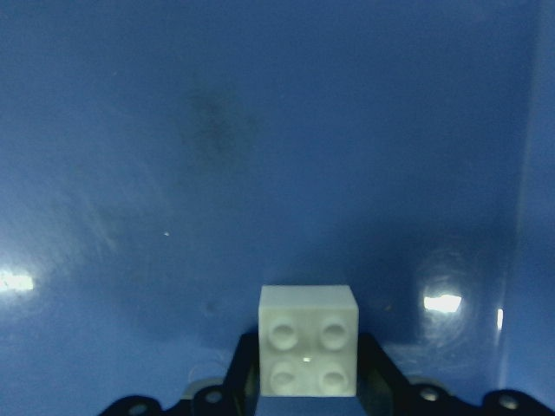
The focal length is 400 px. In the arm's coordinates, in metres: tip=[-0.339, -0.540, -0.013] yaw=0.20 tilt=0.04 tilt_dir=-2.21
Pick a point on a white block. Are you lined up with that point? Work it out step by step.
White block: at (307, 339)
Going straight down, the gripper lands at: (310, 353)
Gap right in the picture: about -0.002 m
Gap up in the picture: about 0.019 m
Picture right, in the arm's axes = (cos(yaw), sin(yaw)) = (cos(0.20), sin(0.20)) = (0.980, 0.199)
Picture up, in the arm's axes = (-sin(yaw), cos(yaw)) = (-0.199, 0.980)
Move = gap right * picture right + gap up * picture up = -0.002 * (0.980, 0.199) + 0.019 * (-0.199, 0.980) = (-0.006, 0.018) m
Target = tip + move = (-0.339, -0.540) + (-0.006, 0.018) = (-0.345, -0.522) m
Length of the move = sqrt((-0.006)^2 + 0.018^2) = 0.019 m
Lined up (within 0.02 m)? 0.019 < 0.02, so yes
